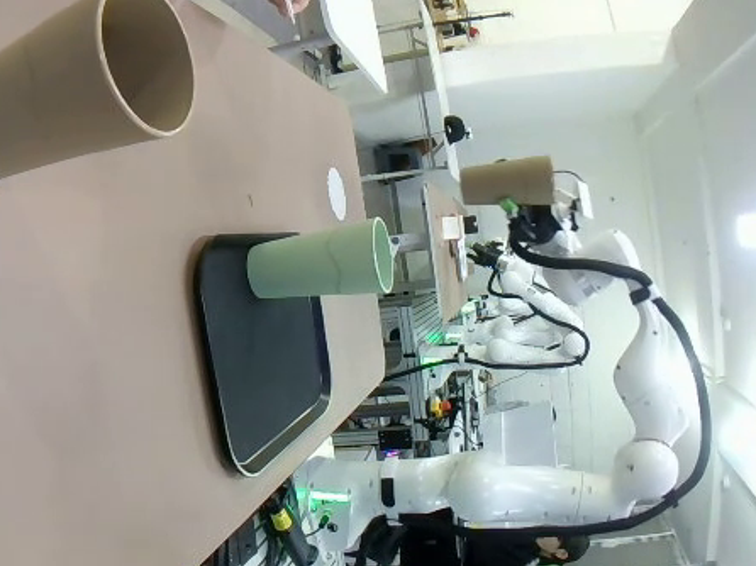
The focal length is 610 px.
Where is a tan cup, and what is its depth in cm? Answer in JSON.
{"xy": [97, 80], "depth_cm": 23.6}
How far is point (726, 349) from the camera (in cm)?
367.1
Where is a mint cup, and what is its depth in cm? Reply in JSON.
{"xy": [346, 258], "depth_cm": 65.3}
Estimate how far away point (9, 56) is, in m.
0.25
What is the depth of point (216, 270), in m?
0.63
